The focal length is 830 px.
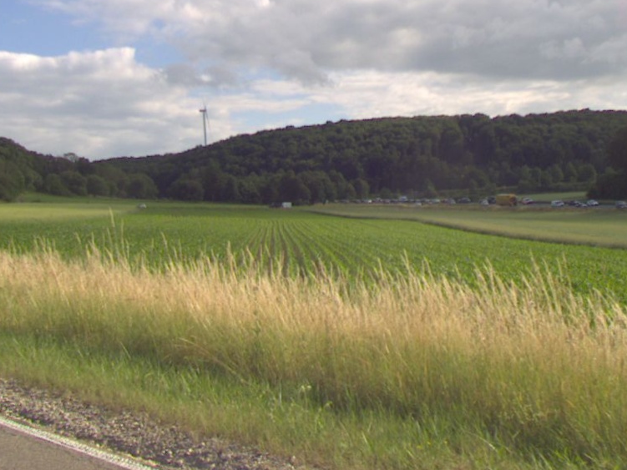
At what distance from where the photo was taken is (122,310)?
30.3 ft

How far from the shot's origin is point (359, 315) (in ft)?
29.5

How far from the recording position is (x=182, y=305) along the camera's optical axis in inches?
360

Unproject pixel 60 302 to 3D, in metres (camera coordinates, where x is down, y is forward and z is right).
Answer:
(0.92, 11.87, -3.60)

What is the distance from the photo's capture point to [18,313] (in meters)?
10.4

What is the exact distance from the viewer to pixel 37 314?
10.7 metres

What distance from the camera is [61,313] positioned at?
10100mm

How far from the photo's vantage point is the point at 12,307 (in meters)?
11.0

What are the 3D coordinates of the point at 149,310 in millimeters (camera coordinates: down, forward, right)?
(864, 10058, -1971)

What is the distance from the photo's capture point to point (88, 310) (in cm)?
956

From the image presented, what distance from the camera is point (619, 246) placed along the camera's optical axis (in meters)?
65.6
